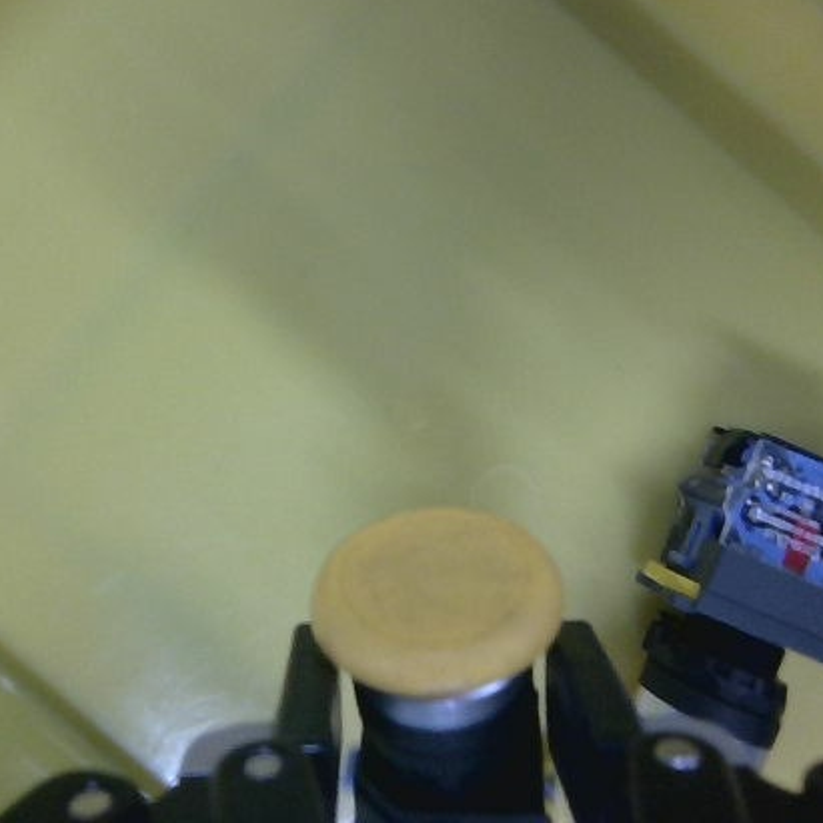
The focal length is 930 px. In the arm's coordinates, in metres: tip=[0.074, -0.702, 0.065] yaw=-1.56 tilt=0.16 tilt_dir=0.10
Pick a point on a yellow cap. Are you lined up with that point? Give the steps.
Yellow cap: pixel (437, 601)
Spot straight below the gripper: (440, 677)
Error right in the picture ≈ -0.001 m
Error up in the picture ≈ 0.018 m
Picture right, in the arm's axes = (cos(yaw), sin(yaw)) = (cos(-1.56), sin(-1.56)) = (0.011, -1.000)
Picture up, in the arm's axes = (-sin(yaw), cos(yaw)) = (1.000, 0.011)
Move = error right × picture right + error up × picture up = -0.001 × (0.011, -1.000) + 0.018 × (1.000, 0.011) = (0.018, 0.001) m
Target = tip + move = (0.074, -0.702) + (0.018, 0.001) = (0.092, -0.701) m
Distance to move = √(0.018² + 0.001²) = 0.018 m
Lined up (within 0.02 m)? 0.018 < 0.02, so yes
